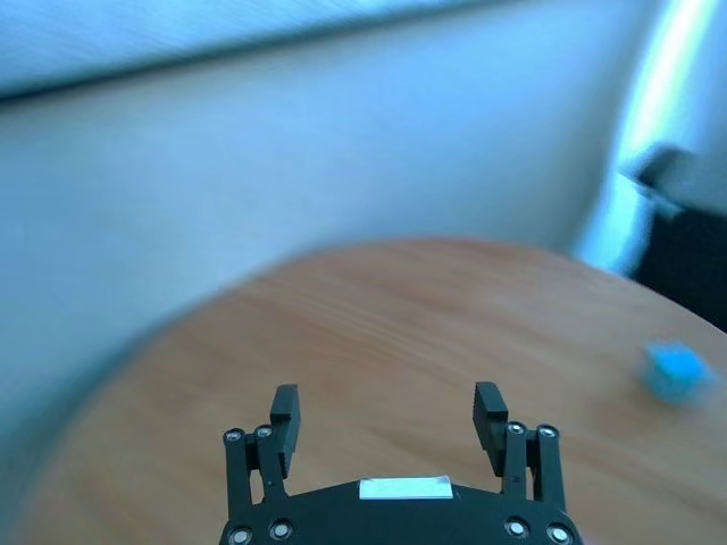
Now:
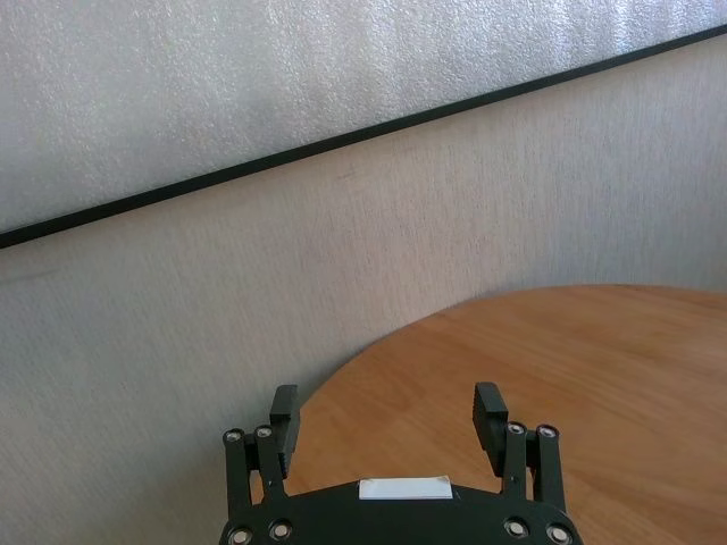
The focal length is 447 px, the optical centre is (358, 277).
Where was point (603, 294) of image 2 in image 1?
[414, 248]
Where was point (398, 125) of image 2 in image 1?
[185, 61]
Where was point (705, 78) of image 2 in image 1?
[503, 40]
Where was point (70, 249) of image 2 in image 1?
out of view
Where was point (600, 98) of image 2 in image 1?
[412, 48]
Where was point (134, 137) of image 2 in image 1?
out of view
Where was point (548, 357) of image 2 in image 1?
[360, 316]
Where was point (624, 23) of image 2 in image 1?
out of view
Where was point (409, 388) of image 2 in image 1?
[219, 363]
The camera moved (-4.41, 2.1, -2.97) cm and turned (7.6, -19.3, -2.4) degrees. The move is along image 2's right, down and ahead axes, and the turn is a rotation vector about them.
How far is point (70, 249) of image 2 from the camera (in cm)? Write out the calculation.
Match in image 1: out of view, so can't triangulate
Estimated depth ≈ 39.3 cm
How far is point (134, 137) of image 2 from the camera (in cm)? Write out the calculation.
Match in image 1: out of view, so can't triangulate
Estimated depth ≈ 36.6 cm
